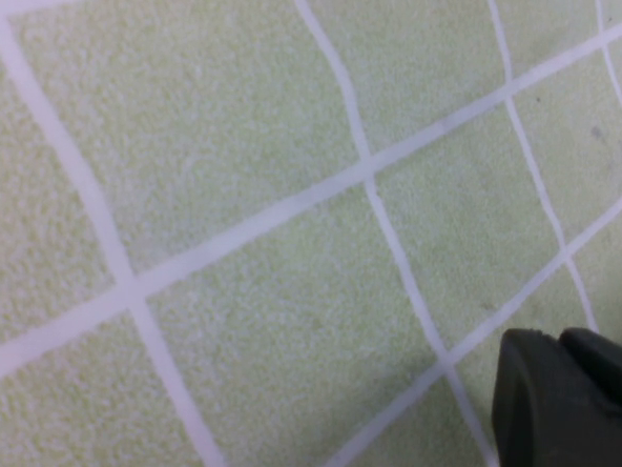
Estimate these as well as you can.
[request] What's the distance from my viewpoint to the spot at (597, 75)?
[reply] around 16.4 centimetres
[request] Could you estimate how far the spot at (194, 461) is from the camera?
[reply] around 8.8 centimetres
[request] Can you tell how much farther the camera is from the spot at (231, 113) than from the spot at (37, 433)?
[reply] around 2.1 centimetres
